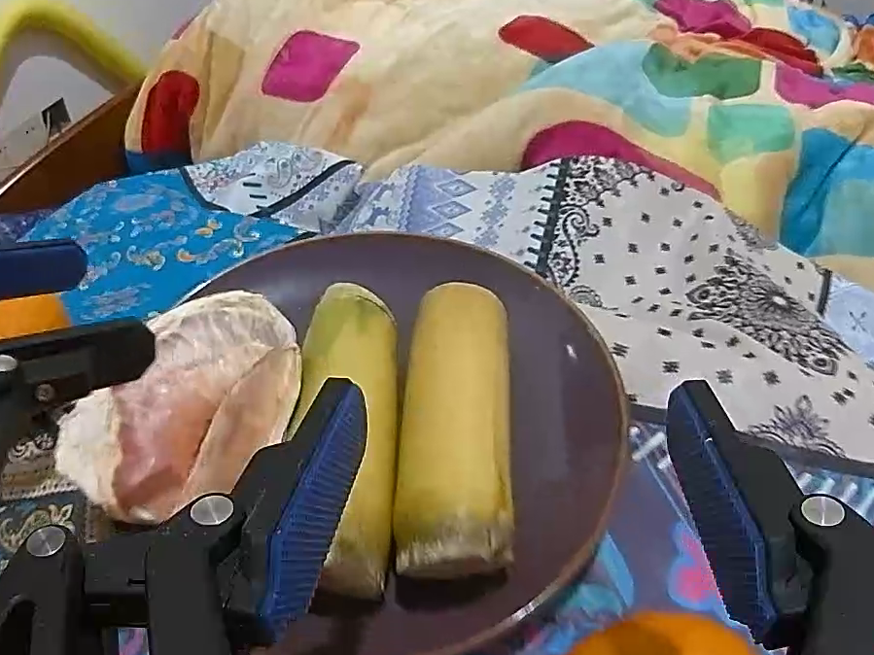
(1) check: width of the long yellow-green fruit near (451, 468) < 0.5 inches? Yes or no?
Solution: no
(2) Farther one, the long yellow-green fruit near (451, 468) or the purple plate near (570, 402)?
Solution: the purple plate
